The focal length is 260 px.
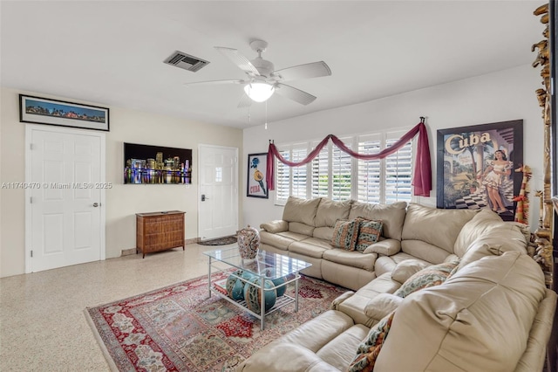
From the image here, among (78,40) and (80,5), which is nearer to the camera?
(80,5)

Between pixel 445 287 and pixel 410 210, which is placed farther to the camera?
pixel 410 210

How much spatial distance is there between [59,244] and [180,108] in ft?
9.60

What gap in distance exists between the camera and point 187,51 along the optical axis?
2.64 metres

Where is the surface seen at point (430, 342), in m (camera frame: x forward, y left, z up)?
(0.75, -0.43, -0.44)

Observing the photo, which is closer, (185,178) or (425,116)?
(425,116)

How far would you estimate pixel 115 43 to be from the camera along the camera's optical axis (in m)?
2.49

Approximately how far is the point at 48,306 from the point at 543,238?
444cm

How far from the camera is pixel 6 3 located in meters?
1.92

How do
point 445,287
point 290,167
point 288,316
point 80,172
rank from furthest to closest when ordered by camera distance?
point 290,167 > point 80,172 > point 288,316 > point 445,287

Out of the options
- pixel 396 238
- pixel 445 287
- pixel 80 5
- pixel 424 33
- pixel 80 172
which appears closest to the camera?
pixel 445 287

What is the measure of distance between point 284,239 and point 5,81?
4371 mm

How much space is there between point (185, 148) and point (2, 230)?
3.03 meters

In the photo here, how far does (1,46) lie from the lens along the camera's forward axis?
8.34ft

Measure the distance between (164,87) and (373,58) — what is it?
274 cm

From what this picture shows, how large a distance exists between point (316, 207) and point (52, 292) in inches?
151

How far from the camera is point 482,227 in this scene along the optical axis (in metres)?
2.49

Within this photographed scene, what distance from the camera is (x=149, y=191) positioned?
16.8 ft

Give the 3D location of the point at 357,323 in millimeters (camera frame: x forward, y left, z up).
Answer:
(1828, -541, -952)

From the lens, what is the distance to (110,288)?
339 centimetres

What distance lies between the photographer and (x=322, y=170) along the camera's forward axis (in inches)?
194

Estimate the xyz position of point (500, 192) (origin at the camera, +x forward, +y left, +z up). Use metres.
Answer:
(3.07, -2.58, -0.08)

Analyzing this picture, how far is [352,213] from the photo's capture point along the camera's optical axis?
4.03 m
